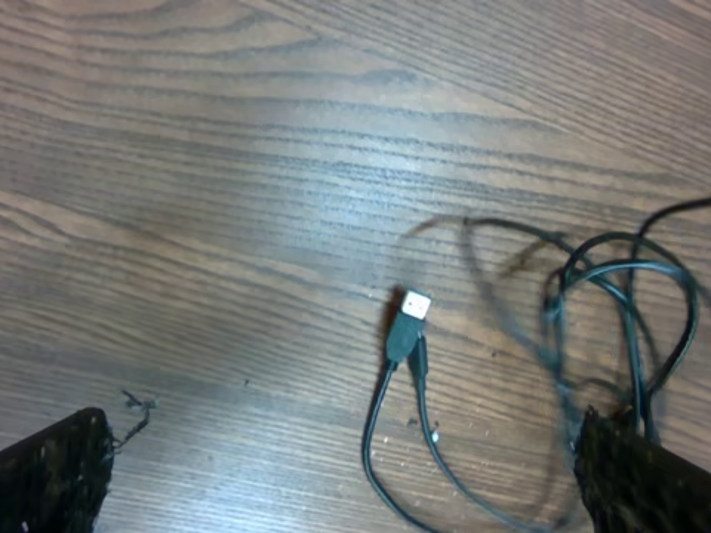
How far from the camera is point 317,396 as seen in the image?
27.2cm

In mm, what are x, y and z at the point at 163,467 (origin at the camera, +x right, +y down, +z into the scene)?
(-105, 110, 260)

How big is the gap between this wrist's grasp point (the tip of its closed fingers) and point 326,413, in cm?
18.7

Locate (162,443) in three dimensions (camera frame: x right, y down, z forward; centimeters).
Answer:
(-10.5, 9.6, 25.8)

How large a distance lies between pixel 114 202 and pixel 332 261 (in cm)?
11.5

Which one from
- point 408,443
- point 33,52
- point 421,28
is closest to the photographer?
point 33,52

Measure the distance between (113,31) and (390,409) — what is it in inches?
9.69

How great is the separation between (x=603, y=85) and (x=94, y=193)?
11.39 inches

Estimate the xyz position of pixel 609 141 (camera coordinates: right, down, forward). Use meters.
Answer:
(0.153, -0.075, 0.289)

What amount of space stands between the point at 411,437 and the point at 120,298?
181 mm

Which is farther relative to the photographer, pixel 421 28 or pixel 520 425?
pixel 520 425

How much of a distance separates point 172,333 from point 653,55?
32.2 centimetres

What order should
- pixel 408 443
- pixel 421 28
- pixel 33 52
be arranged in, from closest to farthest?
pixel 33 52 → pixel 421 28 → pixel 408 443

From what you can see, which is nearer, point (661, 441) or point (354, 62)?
point (354, 62)

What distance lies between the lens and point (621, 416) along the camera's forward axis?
31.5 cm

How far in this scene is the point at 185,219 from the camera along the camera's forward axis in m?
0.25

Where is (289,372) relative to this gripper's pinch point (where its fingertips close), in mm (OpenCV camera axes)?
(-35, 25, 172)

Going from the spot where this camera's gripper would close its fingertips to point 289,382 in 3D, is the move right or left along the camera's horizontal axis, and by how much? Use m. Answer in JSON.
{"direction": "left", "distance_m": 0.035}

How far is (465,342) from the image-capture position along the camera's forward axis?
0.29m

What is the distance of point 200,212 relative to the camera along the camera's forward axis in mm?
248

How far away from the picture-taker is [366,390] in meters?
0.28

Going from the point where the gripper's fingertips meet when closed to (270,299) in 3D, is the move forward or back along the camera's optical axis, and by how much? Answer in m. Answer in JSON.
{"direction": "forward", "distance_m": 0.165}

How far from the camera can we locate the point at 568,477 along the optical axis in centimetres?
31.3

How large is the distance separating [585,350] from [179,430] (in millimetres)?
248

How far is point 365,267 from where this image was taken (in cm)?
26.9

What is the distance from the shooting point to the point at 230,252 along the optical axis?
0.830ft

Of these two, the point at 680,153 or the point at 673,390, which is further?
the point at 673,390
